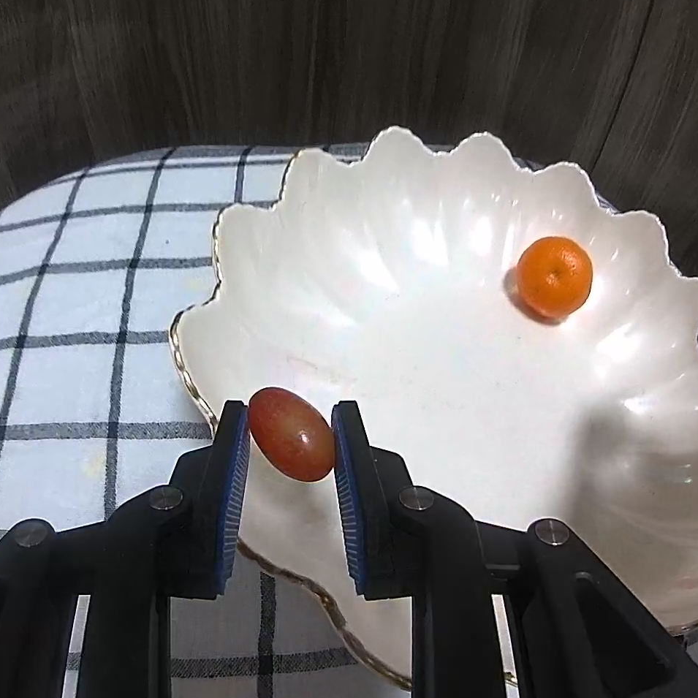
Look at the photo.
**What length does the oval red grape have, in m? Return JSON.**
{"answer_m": 0.028}

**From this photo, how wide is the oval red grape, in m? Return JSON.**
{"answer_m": 0.018}

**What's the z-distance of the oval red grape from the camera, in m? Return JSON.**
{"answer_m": 0.107}

